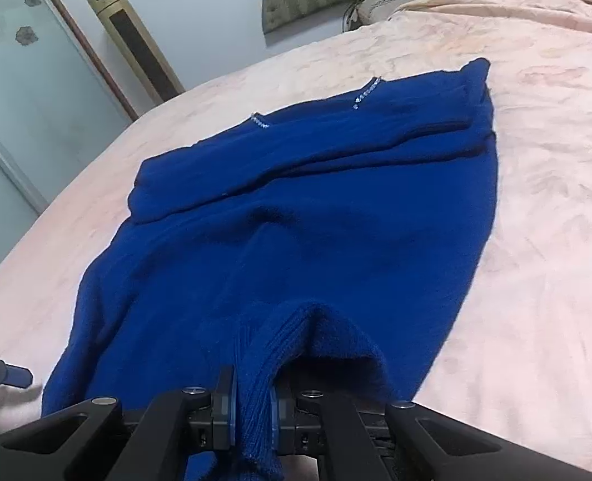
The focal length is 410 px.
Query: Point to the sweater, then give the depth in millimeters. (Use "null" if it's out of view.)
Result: (299, 216), 308mm
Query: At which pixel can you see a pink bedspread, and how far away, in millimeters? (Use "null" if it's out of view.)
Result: (588, 238), 202mm
